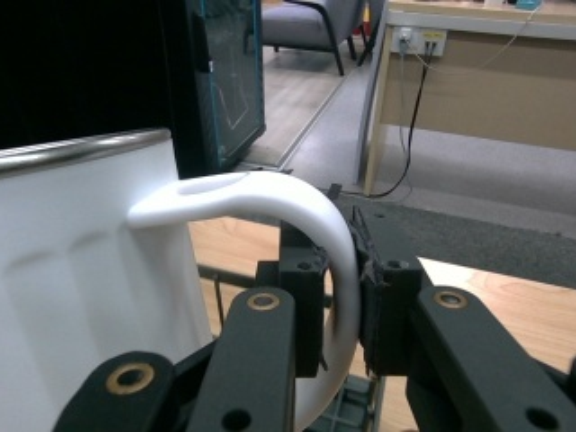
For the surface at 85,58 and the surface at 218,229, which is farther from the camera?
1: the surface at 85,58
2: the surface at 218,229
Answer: 1
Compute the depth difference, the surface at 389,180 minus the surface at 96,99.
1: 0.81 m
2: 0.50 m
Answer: 2
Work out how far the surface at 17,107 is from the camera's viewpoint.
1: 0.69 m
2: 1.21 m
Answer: 2
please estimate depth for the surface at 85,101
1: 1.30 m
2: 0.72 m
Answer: 1
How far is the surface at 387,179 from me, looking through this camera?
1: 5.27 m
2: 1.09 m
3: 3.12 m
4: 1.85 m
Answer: 4
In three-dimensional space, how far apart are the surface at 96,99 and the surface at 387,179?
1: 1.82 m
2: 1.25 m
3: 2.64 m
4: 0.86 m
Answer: 2
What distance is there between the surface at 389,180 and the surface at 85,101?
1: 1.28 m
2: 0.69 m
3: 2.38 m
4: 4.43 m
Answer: 1
